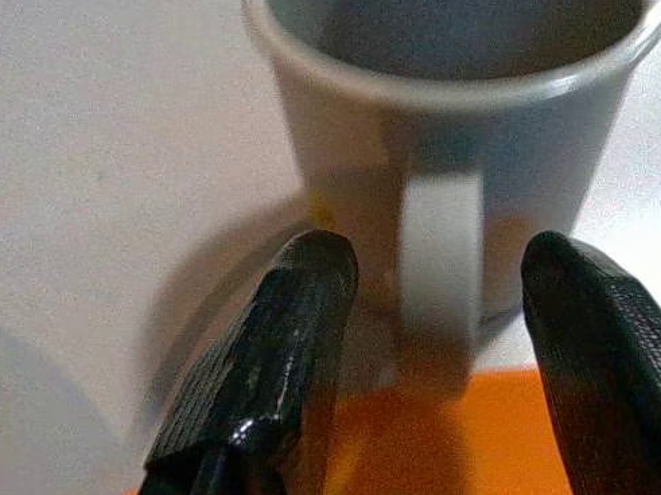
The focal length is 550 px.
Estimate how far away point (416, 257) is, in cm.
8.2
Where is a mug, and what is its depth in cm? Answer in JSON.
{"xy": [412, 141], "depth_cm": 9.5}
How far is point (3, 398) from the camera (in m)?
0.145
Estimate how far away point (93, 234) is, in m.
0.178
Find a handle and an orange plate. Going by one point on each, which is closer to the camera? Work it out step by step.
Handle: at (439, 262), depth: about 8.3 cm
Orange plate: at (473, 464), depth: about 12.1 cm
Compare the depths: 8.3 < 12.1
Closer to the camera: handle
